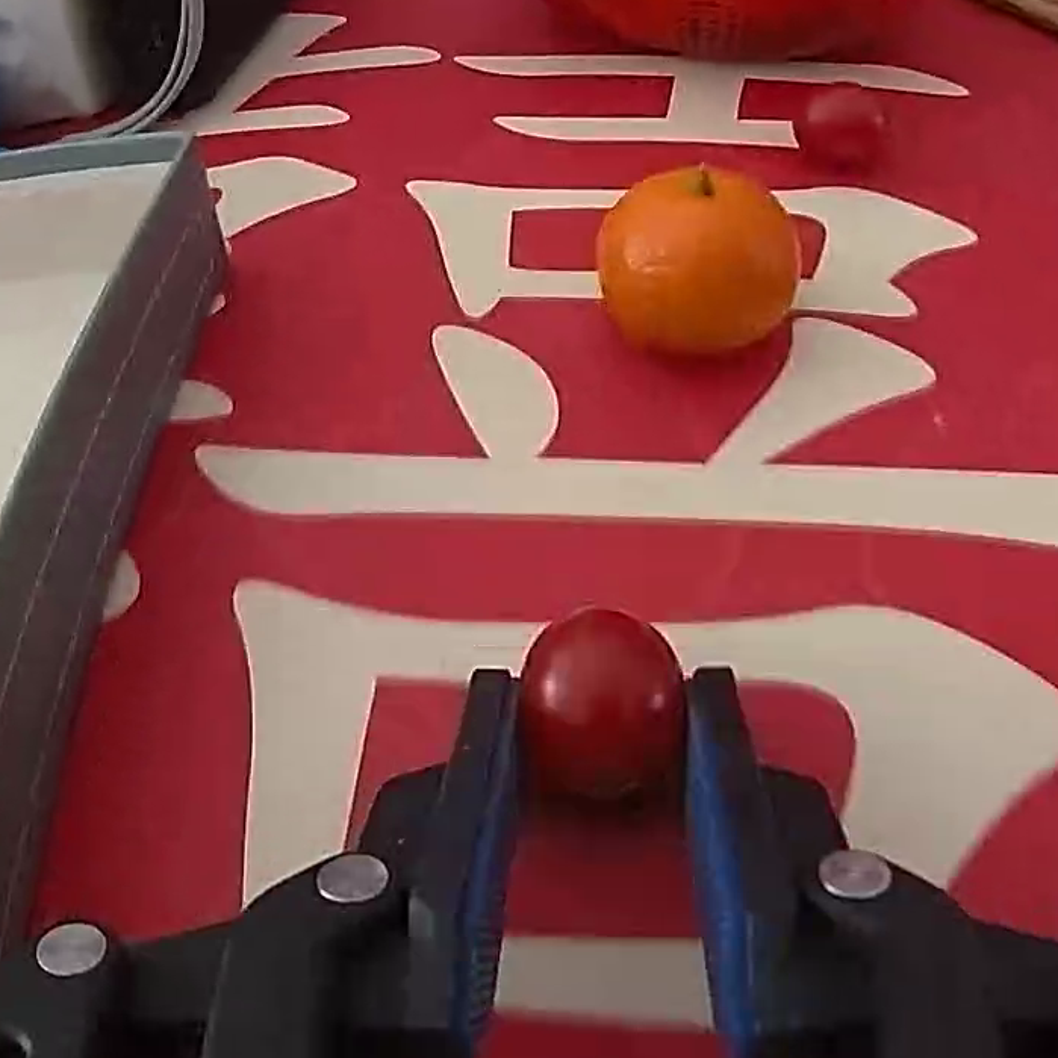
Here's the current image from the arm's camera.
Of the small red tomato @ column 598, row 681 and the orange @ column 698, row 258, the smaller one in real life is the small red tomato.
The answer for where the small red tomato @ column 598, row 681 is vertically in the image relative to the orange @ column 698, row 258 is down.
For horizontal centring in the image, the orange @ column 698, row 258 has to move to the left.
